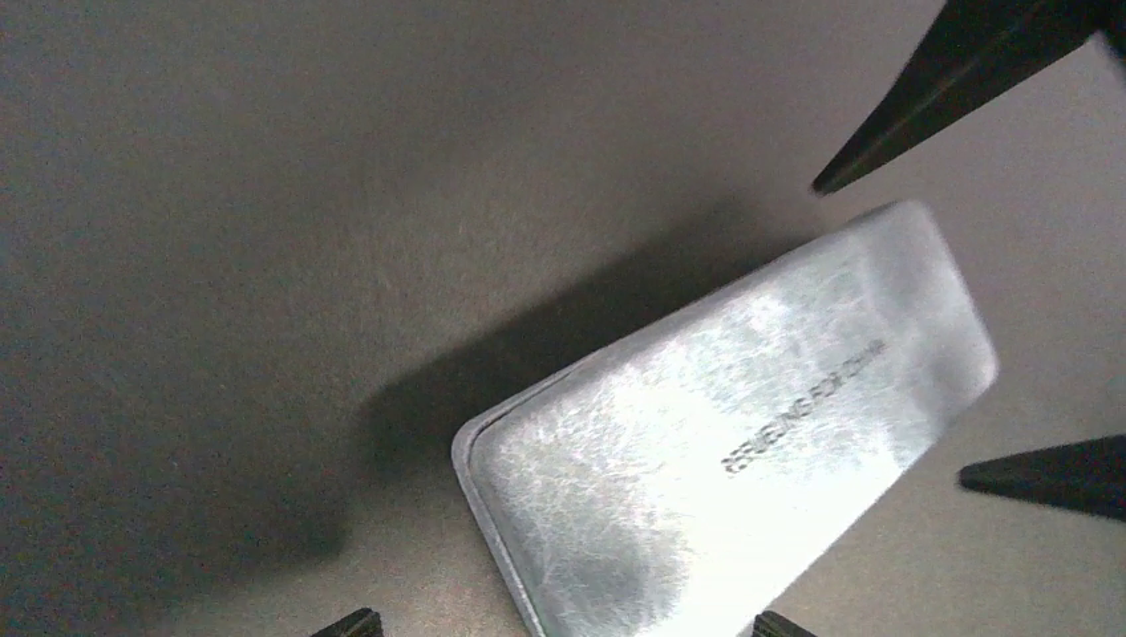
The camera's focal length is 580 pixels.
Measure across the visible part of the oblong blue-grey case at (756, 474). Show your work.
Physical span ≈ 6.6 cm
Endpoints: (674, 313), (805, 568)
Apparent span = sqrt((805 - 674)^2 + (568 - 313)^2) = 287 px
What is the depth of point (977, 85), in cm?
12.6
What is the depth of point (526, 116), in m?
0.157
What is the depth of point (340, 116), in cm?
13.6
